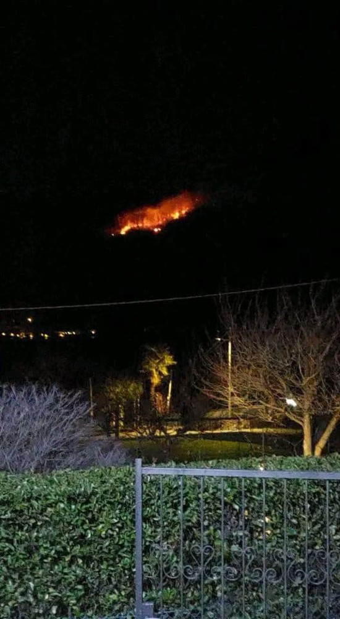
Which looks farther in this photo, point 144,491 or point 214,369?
point 214,369

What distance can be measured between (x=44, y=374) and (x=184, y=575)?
23740 mm

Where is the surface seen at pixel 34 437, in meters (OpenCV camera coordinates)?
(-2.10, 1.97, 9.86)

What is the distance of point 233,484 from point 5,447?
5.70m

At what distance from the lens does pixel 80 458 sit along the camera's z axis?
1003cm

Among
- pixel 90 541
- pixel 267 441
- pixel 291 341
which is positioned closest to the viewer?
pixel 90 541

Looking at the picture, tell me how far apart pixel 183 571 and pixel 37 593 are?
1.04m

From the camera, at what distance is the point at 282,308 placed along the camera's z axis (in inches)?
628

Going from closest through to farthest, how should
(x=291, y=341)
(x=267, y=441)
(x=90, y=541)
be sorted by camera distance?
(x=90, y=541) < (x=291, y=341) < (x=267, y=441)

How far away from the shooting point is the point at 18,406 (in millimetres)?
10172

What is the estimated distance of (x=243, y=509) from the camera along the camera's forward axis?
4547mm

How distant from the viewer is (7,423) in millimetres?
9789

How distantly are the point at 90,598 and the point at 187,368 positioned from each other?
2431cm

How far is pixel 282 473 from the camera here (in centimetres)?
408

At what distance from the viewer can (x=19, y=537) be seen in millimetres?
4449

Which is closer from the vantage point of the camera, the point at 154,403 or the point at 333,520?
the point at 333,520

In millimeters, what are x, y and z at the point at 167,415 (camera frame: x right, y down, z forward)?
(-82, 4012, 24141)

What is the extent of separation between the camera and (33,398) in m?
10.7

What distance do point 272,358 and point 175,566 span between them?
10.6 metres

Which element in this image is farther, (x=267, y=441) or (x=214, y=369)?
(x=267, y=441)

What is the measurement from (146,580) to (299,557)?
116 cm

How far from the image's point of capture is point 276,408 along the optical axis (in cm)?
1501

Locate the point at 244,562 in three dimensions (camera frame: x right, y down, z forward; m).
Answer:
(0.53, 1.80, 4.54)
